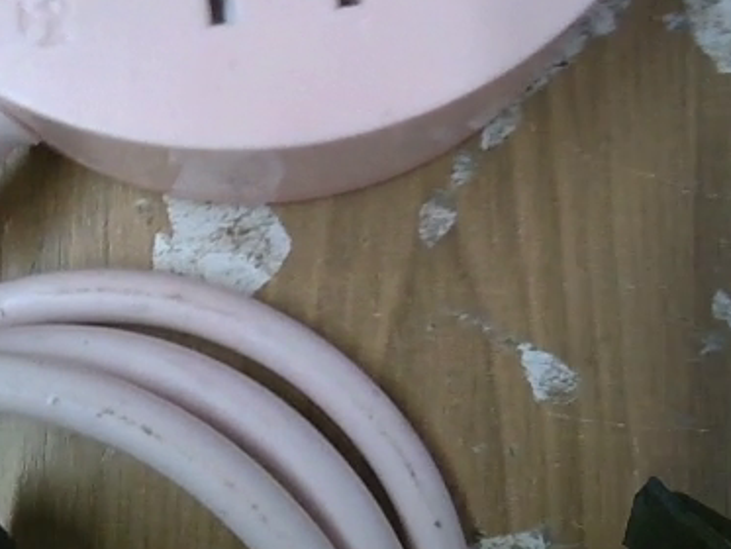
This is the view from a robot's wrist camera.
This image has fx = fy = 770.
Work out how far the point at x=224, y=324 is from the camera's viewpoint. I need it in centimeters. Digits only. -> 9.5
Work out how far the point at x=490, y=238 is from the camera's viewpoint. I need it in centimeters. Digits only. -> 10.4
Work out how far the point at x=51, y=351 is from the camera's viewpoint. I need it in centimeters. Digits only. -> 8.6
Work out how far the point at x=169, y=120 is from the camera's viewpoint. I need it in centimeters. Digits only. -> 7.2
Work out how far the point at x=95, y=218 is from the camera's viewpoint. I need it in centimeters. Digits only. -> 10.0
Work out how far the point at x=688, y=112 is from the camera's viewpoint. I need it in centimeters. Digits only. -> 10.7
